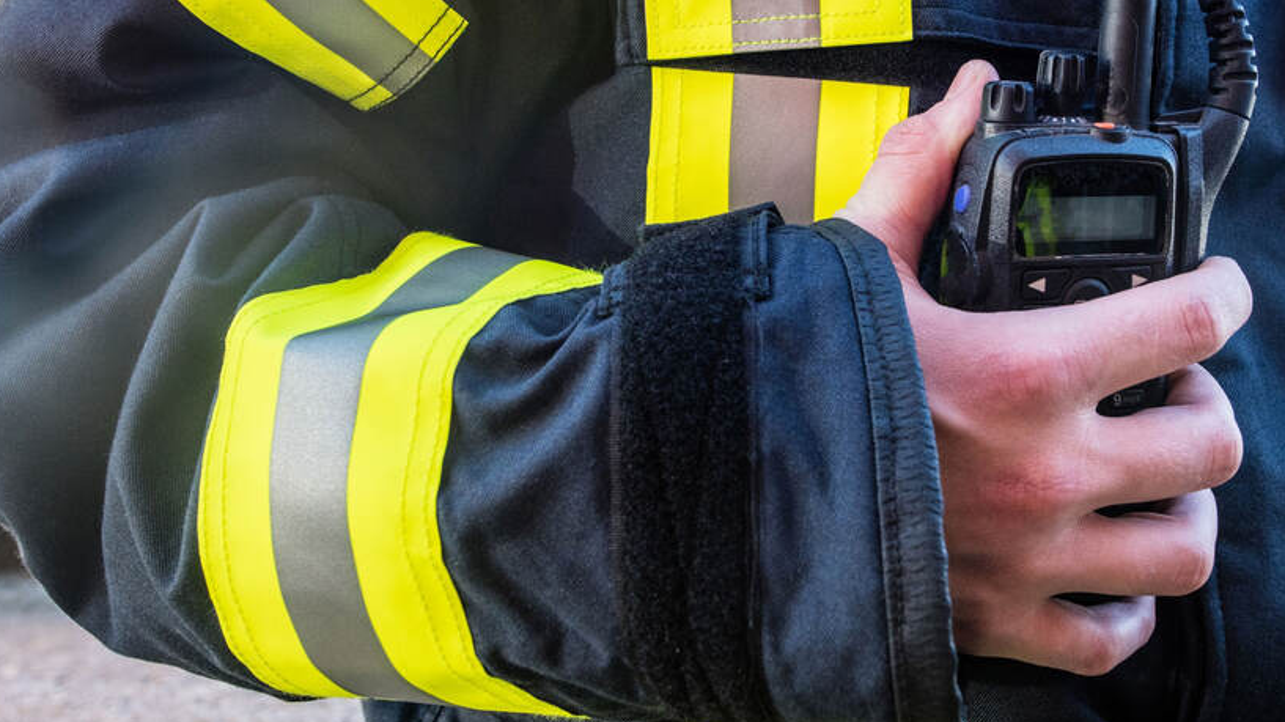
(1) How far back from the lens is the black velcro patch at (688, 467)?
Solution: 370 millimetres
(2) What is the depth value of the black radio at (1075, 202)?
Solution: 413 millimetres
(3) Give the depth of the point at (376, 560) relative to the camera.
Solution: 392 millimetres
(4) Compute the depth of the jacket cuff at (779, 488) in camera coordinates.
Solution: 370 millimetres
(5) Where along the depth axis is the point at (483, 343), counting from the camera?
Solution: 396 millimetres
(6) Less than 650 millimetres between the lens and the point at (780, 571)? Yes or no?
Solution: yes
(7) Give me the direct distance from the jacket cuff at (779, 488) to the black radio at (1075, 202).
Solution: 118 millimetres
